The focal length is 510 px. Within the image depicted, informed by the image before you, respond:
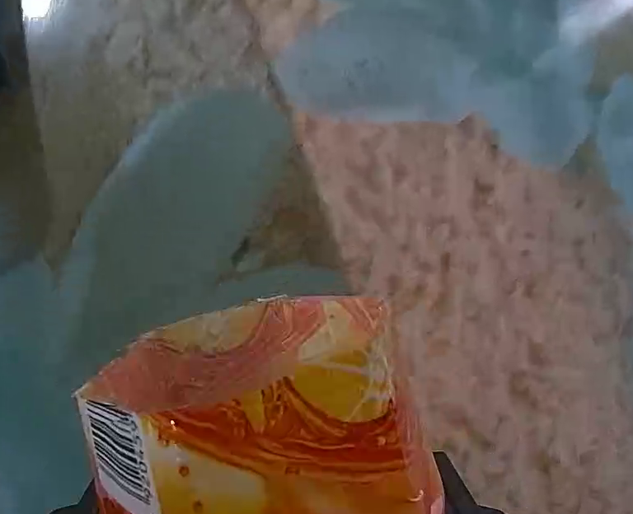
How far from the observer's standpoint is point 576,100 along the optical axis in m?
0.214

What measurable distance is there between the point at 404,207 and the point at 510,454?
9.8cm

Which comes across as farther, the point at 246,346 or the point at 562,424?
the point at 562,424

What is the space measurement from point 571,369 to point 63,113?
209 millimetres

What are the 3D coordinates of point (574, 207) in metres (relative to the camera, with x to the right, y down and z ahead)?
(0.111, -0.024, 0.199)

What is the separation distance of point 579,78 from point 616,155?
42mm

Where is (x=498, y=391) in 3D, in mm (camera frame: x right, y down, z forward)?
(66, 47, 170)

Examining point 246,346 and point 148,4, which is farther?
point 148,4

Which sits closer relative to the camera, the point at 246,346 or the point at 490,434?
the point at 246,346

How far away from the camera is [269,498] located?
2.27 inches

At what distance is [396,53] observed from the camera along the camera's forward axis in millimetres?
186

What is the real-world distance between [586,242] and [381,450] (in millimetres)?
175

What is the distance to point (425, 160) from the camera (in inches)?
7.05

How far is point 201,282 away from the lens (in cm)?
14.7

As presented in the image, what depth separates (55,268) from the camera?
0.136 metres

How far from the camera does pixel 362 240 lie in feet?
0.542

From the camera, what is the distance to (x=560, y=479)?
173mm

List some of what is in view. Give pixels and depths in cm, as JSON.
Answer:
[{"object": "orange cup", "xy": [267, 501], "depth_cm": 5.8}]
